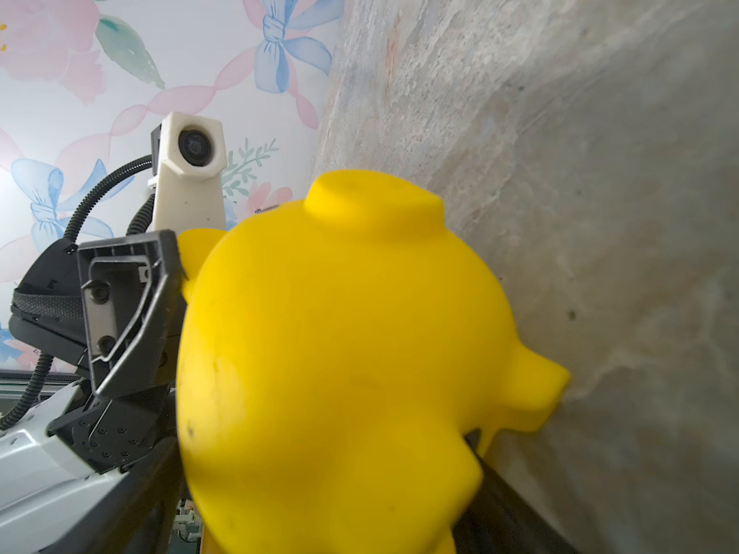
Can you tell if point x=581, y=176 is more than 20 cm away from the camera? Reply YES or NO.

NO

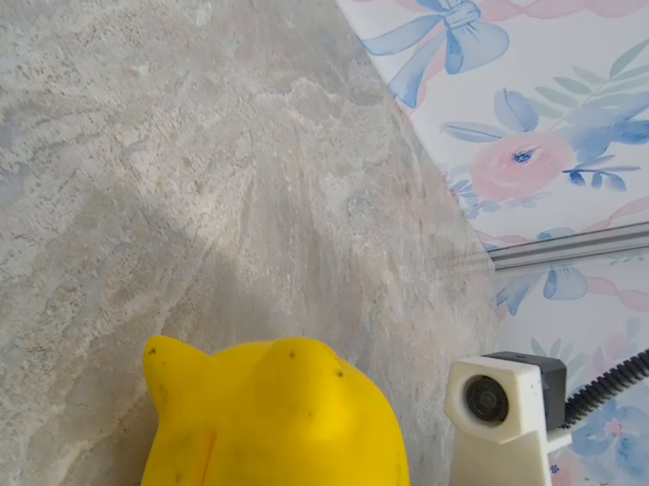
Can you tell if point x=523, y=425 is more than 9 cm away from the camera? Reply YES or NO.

YES

